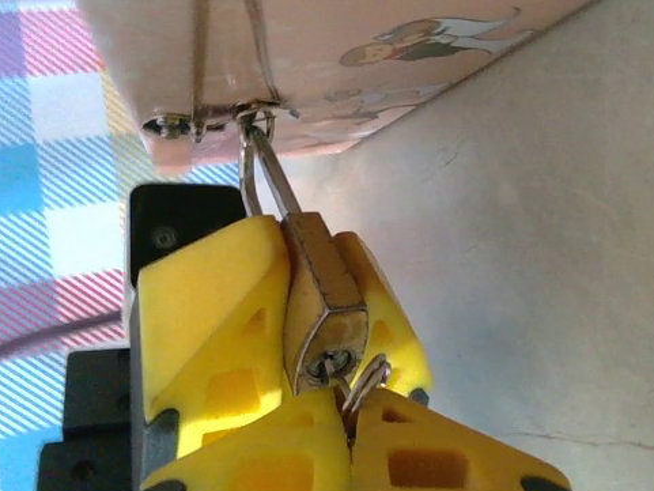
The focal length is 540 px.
Query: how far between the surface at x=38, y=212 and the surface at x=601, y=89
Roughly is fine. Write numbers in words.
Result: seventy-one centimetres
Query: In this picture, how far from the camera is the surface at x=518, y=174? Roughly is fine. Write numbers in words.
Result: thirteen centimetres
Query: Which has more distance from the camera: the surface at x=38, y=212 or the surface at x=601, y=89?
Result: the surface at x=38, y=212
Query: Of the surface at x=331, y=56 and the surface at x=416, y=101, which sits deeper in the scene?
Result: the surface at x=416, y=101
Query: Measure the surface at x=142, y=329 to the surface at x=518, y=174, straight line. Roughly is fine. Write numbers in words.
Result: nine centimetres
Query: I need the actual distance from the surface at x=71, y=397 to the surface at x=416, y=101, not the on-screen one. Roughly is fine. Write numbers in words.
Result: thirteen centimetres
Query: Looking at this photo, would you say the surface at x=142, y=329 is nearer to the camera than the surface at x=71, y=397? Yes or no?
Result: yes
